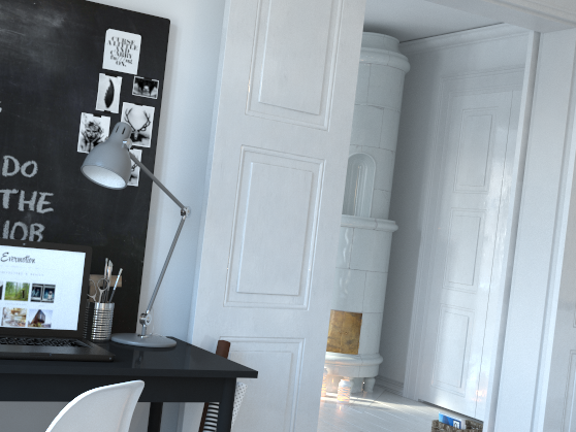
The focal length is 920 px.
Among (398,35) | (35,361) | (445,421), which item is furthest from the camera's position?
(398,35)

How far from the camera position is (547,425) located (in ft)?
14.4

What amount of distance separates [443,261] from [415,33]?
1.79 meters

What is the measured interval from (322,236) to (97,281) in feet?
3.28

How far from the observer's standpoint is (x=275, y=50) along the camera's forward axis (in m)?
3.47

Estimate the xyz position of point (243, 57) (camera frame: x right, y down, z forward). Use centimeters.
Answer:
(-17, -58, 337)

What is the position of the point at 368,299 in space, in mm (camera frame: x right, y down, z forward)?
(598, 627, 6876)

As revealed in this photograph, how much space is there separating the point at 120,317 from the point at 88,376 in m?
0.75

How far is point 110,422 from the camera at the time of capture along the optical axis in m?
2.02

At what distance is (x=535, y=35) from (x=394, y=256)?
307 centimetres

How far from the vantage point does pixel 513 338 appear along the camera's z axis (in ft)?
15.1

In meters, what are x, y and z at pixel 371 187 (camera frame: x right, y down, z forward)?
(0.63, -0.22, 6.95)

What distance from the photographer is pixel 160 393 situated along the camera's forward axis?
266 cm

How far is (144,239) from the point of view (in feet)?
10.9

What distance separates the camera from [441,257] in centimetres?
691

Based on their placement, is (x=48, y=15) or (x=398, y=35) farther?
(x=398, y=35)

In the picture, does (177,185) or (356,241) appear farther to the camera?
(356,241)

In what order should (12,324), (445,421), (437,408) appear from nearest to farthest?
(12,324)
(445,421)
(437,408)

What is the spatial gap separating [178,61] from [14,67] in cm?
63

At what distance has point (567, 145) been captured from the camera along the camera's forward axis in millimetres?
4467

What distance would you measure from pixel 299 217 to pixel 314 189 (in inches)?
5.3

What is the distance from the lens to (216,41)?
3497 millimetres
